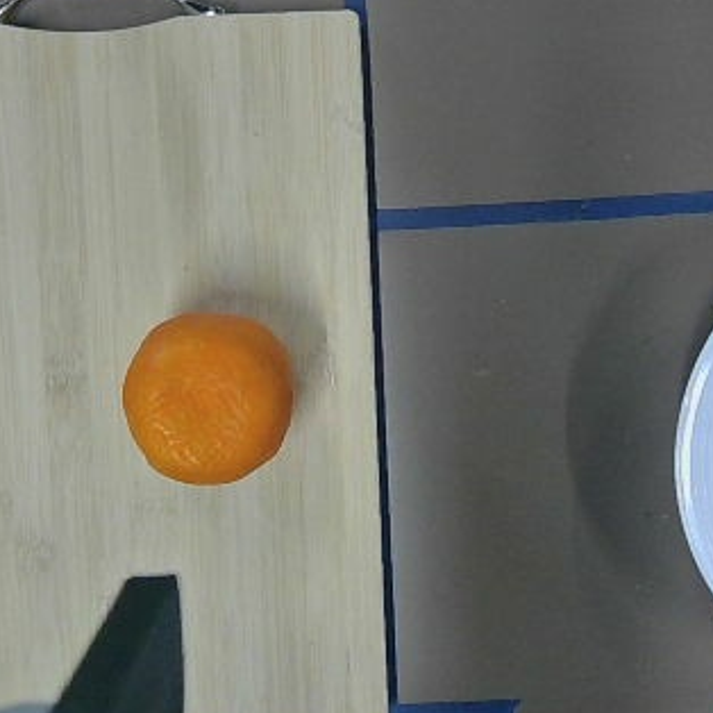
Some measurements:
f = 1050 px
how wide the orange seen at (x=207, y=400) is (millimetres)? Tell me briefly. The physical width of the orange seen at (x=207, y=400) comes out to 69mm.
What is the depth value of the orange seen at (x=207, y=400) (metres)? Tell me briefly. The camera sees the orange seen at (x=207, y=400) at a depth of 0.422m.
